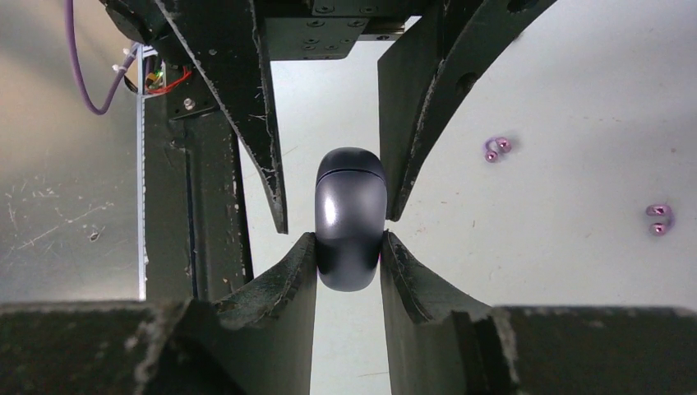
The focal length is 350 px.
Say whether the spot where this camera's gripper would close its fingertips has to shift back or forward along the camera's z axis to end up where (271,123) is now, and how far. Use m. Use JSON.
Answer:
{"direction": "back", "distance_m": 0.030}

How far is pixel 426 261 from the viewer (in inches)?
14.29

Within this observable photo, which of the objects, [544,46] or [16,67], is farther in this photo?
[16,67]

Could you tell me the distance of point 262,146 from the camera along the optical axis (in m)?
0.124

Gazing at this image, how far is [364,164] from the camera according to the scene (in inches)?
5.08

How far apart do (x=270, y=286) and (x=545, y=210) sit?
0.347m

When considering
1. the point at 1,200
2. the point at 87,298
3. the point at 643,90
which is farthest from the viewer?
the point at 1,200

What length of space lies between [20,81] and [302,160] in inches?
18.50

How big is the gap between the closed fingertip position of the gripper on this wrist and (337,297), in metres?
0.235

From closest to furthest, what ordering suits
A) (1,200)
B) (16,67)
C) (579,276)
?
1. (579,276)
2. (1,200)
3. (16,67)

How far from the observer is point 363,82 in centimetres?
43.1

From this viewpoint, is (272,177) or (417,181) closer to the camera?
(272,177)

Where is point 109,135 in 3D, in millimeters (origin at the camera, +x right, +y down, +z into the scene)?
(-323, -85, 468)

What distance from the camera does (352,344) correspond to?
353mm

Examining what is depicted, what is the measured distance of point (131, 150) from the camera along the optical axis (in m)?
0.455

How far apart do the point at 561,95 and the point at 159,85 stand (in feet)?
1.638

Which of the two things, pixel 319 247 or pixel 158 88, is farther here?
pixel 158 88

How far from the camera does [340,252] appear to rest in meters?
0.129

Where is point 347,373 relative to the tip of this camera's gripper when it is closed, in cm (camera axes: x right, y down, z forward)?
(-0.4, 15.4, 19.7)

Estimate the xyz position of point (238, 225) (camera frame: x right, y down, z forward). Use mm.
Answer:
(-129, 30, 405)

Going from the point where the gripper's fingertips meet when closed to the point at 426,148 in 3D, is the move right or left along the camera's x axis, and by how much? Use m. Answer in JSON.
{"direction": "right", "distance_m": 0.030}

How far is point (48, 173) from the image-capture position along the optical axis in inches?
18.39

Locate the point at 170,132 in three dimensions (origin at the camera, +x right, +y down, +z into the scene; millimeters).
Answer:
(-232, -86, 450)

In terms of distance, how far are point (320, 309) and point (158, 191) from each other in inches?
9.75

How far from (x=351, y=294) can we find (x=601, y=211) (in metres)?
0.264

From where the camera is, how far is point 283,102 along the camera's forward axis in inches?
17.40

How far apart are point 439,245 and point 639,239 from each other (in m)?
0.189
